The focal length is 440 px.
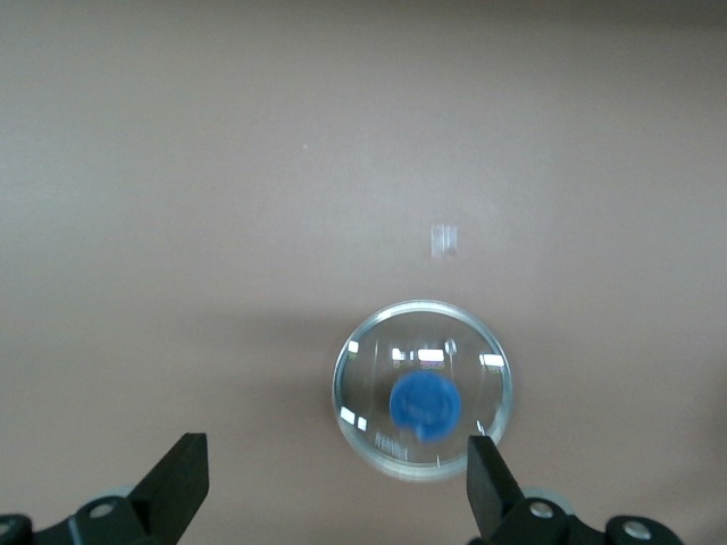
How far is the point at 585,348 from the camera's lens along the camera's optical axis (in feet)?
1.39

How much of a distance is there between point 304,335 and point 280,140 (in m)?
0.19

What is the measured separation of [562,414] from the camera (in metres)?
0.43

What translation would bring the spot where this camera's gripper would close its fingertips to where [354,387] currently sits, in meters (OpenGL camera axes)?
(-0.002, -0.046, -0.268)

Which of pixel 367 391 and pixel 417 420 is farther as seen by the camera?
pixel 367 391

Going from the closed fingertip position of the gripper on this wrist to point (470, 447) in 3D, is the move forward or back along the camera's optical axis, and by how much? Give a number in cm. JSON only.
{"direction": "back", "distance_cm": 2.1}

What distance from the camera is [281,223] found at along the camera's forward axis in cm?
42.8

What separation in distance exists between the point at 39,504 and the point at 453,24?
0.64m

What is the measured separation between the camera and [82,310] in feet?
1.45

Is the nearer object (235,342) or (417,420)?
(417,420)

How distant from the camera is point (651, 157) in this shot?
411 mm

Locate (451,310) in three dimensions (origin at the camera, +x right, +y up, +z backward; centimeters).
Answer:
(8.1, -3.2, -42.5)

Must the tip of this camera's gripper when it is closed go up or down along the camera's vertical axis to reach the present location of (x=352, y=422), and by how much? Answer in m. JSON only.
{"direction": "down", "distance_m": 0.081}

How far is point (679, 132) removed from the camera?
0.41 meters

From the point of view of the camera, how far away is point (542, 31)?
1.341 ft

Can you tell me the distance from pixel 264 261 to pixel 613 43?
1.276 ft

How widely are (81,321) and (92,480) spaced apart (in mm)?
166

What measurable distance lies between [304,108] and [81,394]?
36.7 cm

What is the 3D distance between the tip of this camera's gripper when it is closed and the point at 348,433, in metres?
0.29

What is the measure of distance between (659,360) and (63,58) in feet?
2.13

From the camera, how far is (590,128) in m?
0.41

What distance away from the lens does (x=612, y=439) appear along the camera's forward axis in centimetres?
42.8

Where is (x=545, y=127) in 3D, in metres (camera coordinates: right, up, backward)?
(0.169, 0.141, -0.413)

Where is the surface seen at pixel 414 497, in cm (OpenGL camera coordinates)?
(4.7, -22.1, -43.9)
